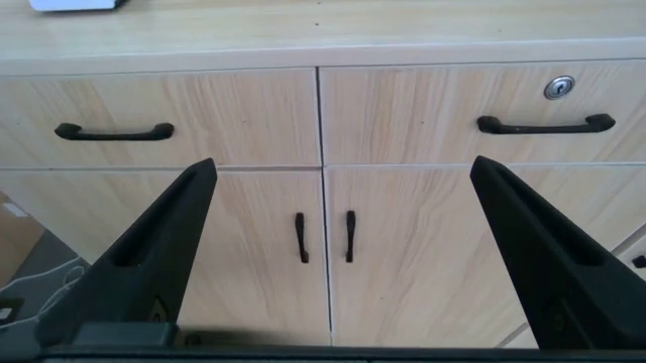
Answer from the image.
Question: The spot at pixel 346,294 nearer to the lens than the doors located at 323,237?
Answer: No.

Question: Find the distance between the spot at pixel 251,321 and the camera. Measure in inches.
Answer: 33.3 inches.

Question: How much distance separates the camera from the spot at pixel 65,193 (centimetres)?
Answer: 49.7 centimetres.

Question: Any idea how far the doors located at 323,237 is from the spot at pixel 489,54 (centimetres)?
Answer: 34.8 centimetres.

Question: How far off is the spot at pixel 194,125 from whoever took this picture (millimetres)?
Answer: 378 millimetres.

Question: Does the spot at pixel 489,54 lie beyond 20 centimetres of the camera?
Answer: Yes.

